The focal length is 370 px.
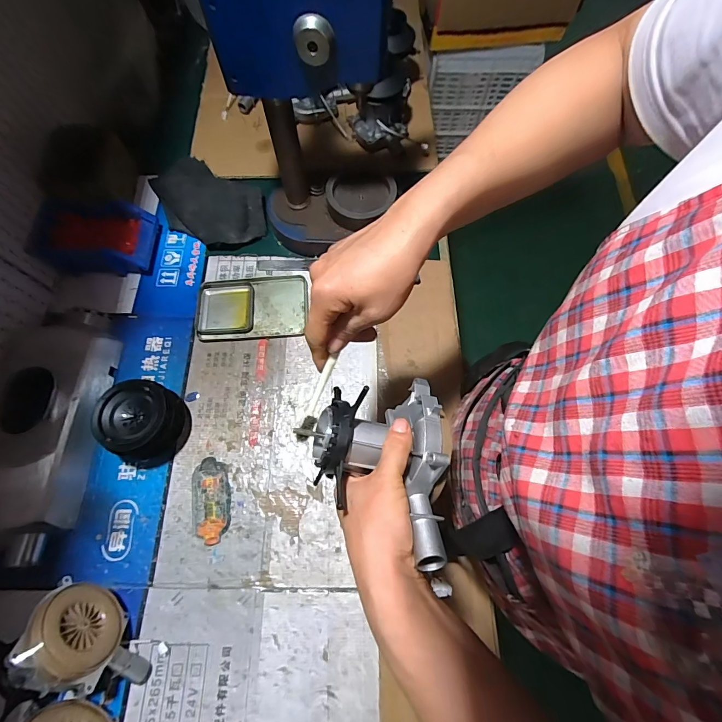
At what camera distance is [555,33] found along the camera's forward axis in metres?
0.926

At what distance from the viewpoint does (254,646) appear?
0.503 metres

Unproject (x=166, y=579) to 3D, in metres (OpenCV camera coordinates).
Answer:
(-0.276, 0.310, 0.530)

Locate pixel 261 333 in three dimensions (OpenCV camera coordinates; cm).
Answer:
(-17.4, -4.8, 65.4)

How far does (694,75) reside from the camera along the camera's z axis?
8.74 inches

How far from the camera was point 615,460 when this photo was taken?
177mm

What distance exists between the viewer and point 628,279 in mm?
196

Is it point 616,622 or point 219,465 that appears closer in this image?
point 616,622

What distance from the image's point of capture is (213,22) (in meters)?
0.398

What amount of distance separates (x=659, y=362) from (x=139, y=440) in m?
0.565

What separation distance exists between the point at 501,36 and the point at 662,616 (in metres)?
1.209

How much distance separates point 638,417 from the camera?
0.169 metres

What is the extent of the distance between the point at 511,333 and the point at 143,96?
4.059 ft

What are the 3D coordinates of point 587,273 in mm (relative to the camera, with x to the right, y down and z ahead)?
(140, -54, 232)

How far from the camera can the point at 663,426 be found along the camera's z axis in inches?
6.25

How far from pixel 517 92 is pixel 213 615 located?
0.684 meters

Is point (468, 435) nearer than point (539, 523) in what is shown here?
No

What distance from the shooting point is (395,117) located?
2.499 feet

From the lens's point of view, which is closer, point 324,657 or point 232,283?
point 324,657

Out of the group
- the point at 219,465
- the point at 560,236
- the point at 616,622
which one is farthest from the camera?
the point at 560,236

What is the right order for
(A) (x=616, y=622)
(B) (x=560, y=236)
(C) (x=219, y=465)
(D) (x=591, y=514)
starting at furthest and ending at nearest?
(B) (x=560, y=236), (C) (x=219, y=465), (D) (x=591, y=514), (A) (x=616, y=622)

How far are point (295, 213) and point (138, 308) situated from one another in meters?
0.328

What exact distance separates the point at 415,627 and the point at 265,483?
378mm
